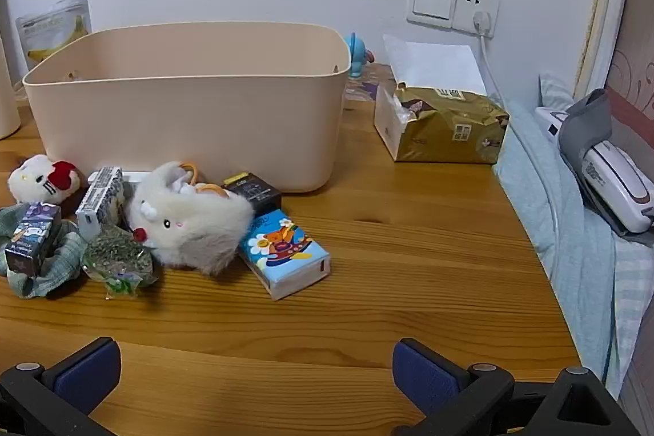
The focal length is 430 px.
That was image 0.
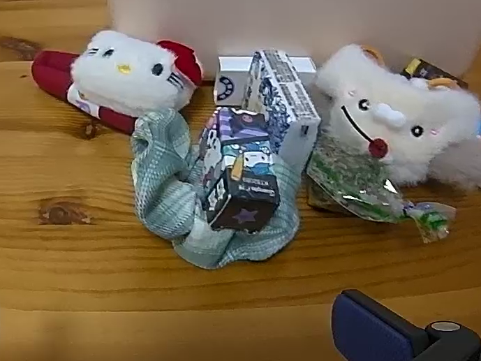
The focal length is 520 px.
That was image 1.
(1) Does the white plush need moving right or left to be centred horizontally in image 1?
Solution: Left
